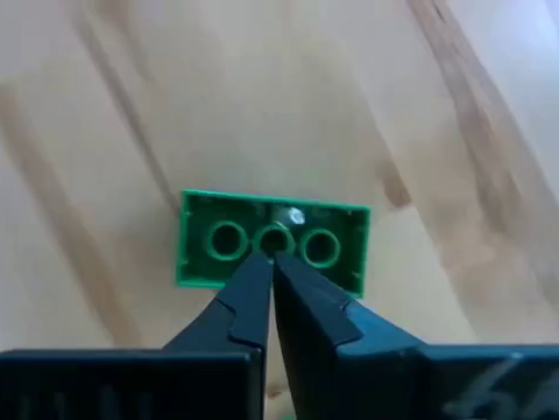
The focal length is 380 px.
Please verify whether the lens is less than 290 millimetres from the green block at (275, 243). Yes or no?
yes
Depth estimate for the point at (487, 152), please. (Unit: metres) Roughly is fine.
approximately 0.16 metres
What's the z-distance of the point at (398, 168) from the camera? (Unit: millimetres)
approximately 157 millimetres
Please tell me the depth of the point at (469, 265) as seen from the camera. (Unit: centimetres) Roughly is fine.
approximately 16 centimetres
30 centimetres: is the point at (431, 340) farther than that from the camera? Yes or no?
no
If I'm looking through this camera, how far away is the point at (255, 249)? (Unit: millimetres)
approximately 122 millimetres
